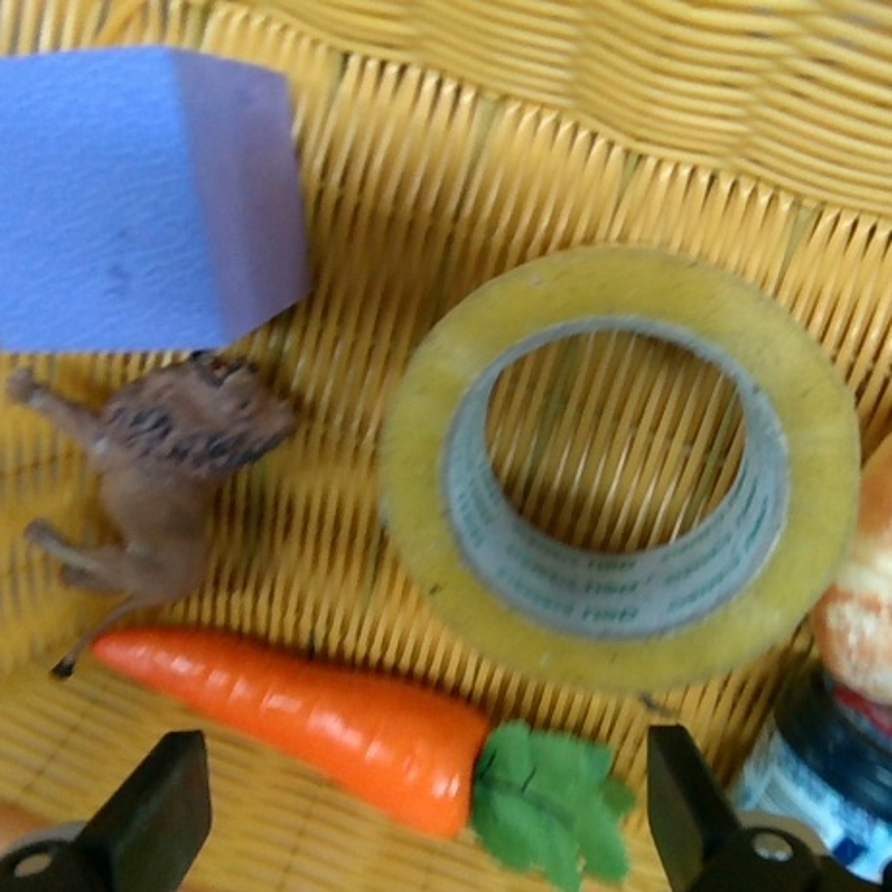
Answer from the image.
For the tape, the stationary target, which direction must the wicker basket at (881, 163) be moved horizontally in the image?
Left
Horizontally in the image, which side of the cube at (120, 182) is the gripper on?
Right
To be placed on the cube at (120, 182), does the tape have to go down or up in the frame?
Up
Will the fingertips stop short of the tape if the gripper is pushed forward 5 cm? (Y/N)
N
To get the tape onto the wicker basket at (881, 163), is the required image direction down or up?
Up
